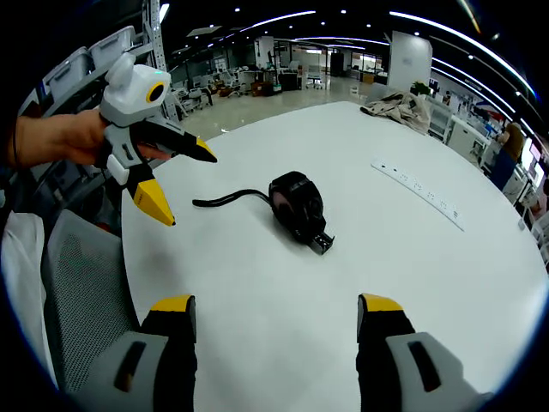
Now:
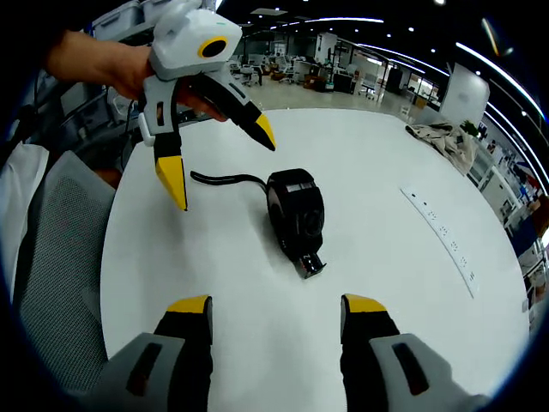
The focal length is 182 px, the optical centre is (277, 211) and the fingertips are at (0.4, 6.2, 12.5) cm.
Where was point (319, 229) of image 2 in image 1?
[321, 213]
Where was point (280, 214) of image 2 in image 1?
[289, 210]
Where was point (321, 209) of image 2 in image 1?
[318, 197]
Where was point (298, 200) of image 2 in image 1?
[300, 194]
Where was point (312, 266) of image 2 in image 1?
[324, 242]
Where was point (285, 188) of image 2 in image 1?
[288, 188]
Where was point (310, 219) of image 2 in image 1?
[314, 204]
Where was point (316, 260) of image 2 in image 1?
[326, 237]
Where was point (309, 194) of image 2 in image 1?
[307, 188]
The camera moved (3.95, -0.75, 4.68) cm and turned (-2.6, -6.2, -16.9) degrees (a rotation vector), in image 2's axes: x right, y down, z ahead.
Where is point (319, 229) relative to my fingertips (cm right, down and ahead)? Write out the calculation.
Same point in image 1: (321, 213)
Lens distortion: small
With the camera's turn undone = (321, 213) rotated by (2.6, 6.2, 16.9) degrees = (341, 221)
Shift in x = 341 - 319 = 22 px
Pixels from centre = 341 - 277 = 64 px
Depth = (focal length * move right - pixels from centre * move ahead) / shift = (182 * 3.95 - 64 * 4.68) / 22 = (718.9 - 299.52) / 22 = 419.38 / 22 = 19.1 cm
Right of the camera = (x - centre x) * depth / focal length = (319 - 277) * 19.1 / 182 = 4.4 cm
Down from the camera = (y - centre y) * depth / focal length = (229 - 211) * 19.1 / 182 = 1.9 cm
From the fingertips = (right, down, depth) - fingertips = (4.4, 1.9, 19.1) - (0.4, 6.2, 12.5) = (4.0, -4.3, 6.6) cm
Is that point where the fingertips would close? no
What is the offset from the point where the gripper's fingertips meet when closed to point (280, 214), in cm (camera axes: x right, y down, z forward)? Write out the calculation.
Same point in image 1: (289, 210)
Lens distortion: small
With the camera's turn undone = (289, 210) rotated by (2.6, 6.2, 16.9) degrees = (310, 208)
Shift in x = 310 - 280 = 30 px
Pixels from centre = 310 - 277 = 33 px
Depth = (focal length * move right - pixels from centre * move ahead) / shift = (182 * 3.95 - 33 * 4.68) / 30 = (718.9 - 154.44) / 30 = 564.46 / 30 = 18.8 cm
Right of the camera = (x - centre x) * depth / focal length = (280 - 277) * 18.8 / 182 = 0.3 cm
Down from the camera = (y - centre y) * depth / focal length = (214 - 211) * 18.8 / 182 = 0.3 cm
From the fingertips = (right, down, depth) - fingertips = (0.3, 0.3, 18.8) - (0.4, 6.2, 12.5) = (-0.1, -5.9, 6.3) cm
Is that point where the fingertips would close? no
